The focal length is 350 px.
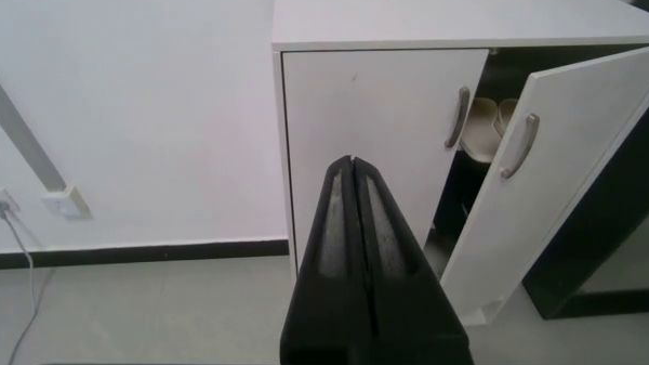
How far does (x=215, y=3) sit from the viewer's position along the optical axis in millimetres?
689

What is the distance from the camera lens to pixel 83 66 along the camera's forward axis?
0.745 metres

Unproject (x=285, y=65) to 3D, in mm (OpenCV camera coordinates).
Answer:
(-50, -147, 446)

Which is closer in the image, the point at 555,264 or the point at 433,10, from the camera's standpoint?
the point at 433,10

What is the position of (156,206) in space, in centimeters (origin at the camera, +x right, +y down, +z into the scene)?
(-49.3, 6.9, 103.1)

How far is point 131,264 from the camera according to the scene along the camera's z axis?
46.21 inches

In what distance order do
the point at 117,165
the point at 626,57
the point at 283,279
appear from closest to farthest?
the point at 626,57
the point at 117,165
the point at 283,279

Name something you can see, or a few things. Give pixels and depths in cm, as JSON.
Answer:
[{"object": "ajar door", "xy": [563, 191], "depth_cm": 65.4}, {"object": "slippers", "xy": [485, 124], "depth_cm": 68.7}]

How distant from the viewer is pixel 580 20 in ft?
1.685

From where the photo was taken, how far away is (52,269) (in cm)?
115.7

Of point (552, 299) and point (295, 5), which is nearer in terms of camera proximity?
point (295, 5)

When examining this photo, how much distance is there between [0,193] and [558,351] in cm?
163.4

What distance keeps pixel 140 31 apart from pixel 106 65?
0.373 feet

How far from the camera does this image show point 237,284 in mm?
1134

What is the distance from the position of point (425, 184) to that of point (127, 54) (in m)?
0.661

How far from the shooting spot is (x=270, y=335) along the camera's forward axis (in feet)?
3.380

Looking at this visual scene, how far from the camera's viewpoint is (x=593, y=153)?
60.7 centimetres

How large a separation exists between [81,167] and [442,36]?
3.036 ft
